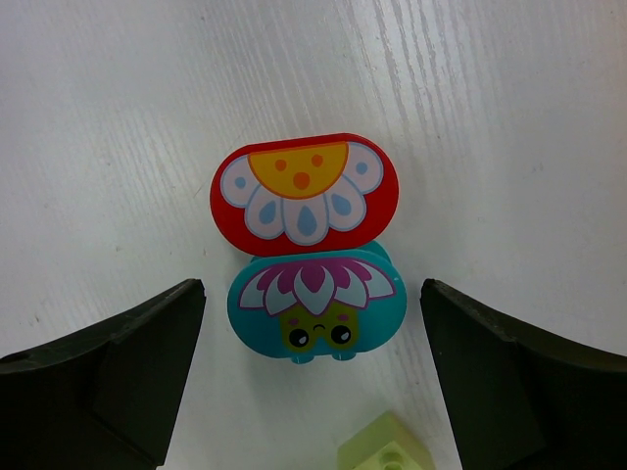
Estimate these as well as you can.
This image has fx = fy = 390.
**Question:** Find the distance between the lime brick at (387, 448) and point (16, 107). Measure in m. Return JSON.
**Answer:** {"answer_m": 0.210}

**Question:** Does point (318, 52) lie beyond 0.24 meters of the camera? Return JSON.
**Answer:** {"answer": false}

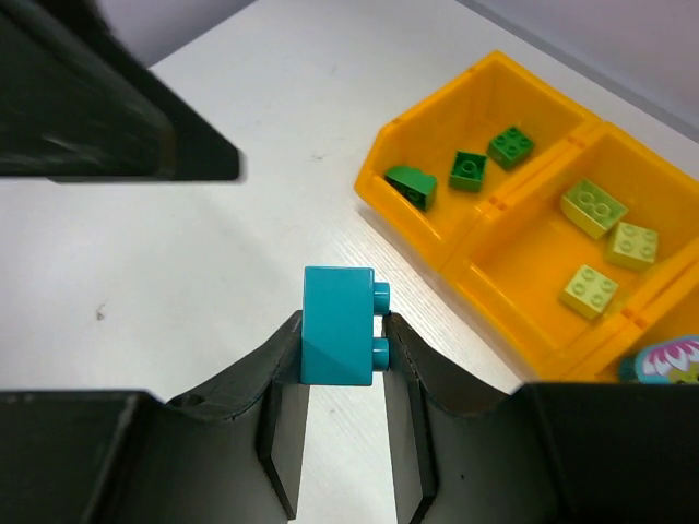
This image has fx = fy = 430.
**Question:** Find the distance between the teal-blue lego brick at (335, 317) and the orange-yellow tray at (437, 246). Measure in m. Return JSON.
**Answer:** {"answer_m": 0.257}

**Question:** Does the teal-blue lego brick at (335, 317) lie beyond 0.2 meters of the camera? Return JSON.
**Answer:** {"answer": false}

